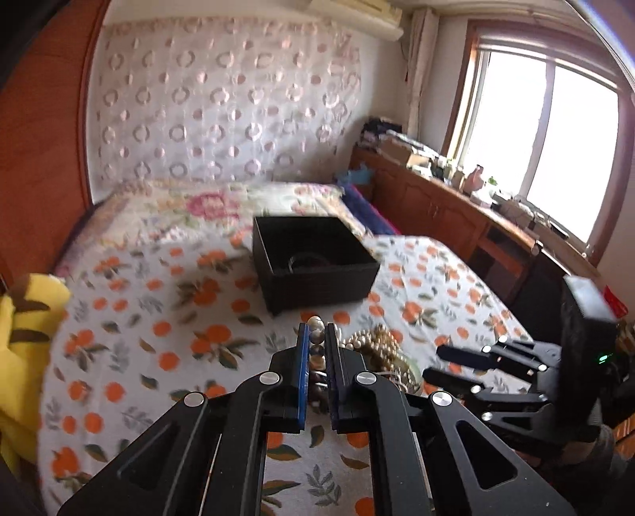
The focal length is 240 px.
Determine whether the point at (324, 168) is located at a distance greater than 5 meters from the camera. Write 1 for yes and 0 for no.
0
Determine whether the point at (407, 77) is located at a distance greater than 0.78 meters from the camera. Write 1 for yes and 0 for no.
1
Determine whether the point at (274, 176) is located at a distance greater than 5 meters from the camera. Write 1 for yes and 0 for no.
0
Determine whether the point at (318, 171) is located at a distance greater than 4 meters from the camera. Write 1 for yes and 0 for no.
0
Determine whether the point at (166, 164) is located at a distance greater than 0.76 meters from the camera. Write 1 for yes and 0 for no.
1
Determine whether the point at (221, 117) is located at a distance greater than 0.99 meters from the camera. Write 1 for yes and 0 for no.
1
